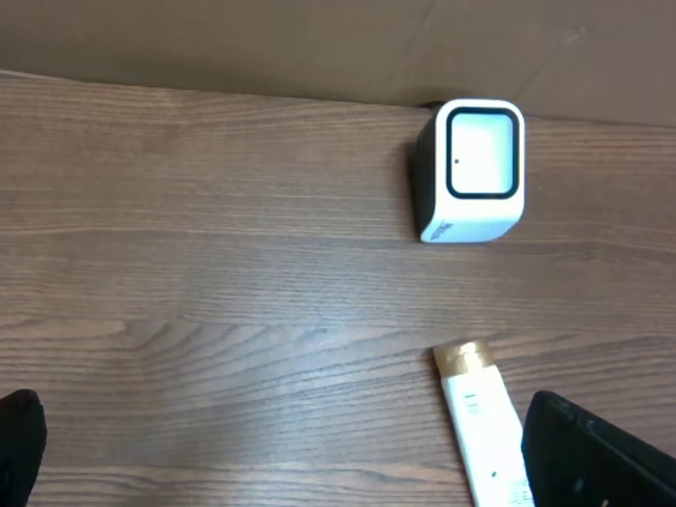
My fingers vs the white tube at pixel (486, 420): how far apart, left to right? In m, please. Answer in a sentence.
The horizontal offset in the image from the tool tip to the white tube at pixel (486, 420) is 0.182 meters to the right.
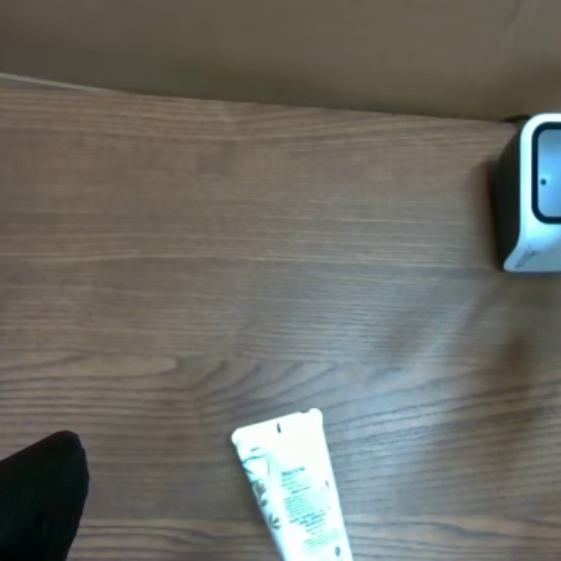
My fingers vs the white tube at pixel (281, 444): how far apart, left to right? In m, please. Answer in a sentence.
The horizontal offset in the image from the tool tip to the white tube at pixel (281, 444) is 0.048 meters to the left.
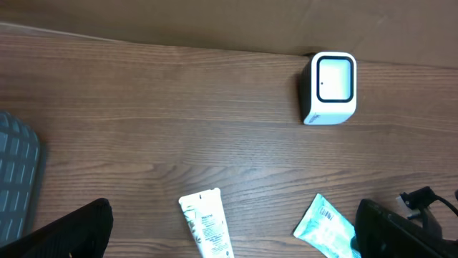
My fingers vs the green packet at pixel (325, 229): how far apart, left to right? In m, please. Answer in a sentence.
The horizontal offset in the image from the tool tip to the green packet at pixel (325, 229) is 0.169 meters to the right.
